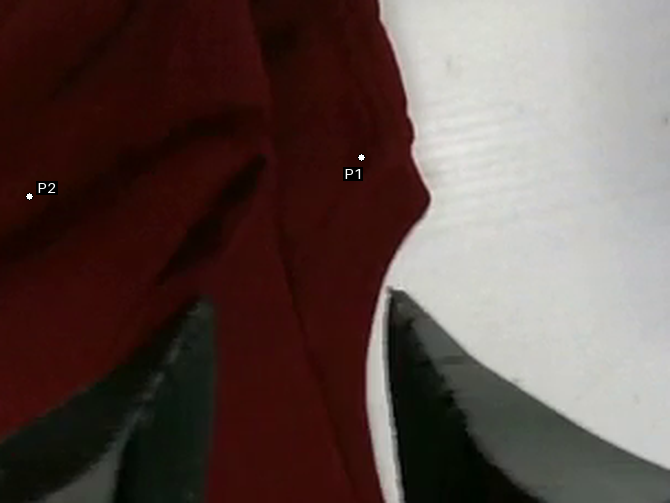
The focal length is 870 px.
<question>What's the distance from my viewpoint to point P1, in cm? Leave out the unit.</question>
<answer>23.9</answer>
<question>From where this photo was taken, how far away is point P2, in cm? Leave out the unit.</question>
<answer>22.8</answer>
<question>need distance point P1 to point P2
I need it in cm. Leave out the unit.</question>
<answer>9.0</answer>
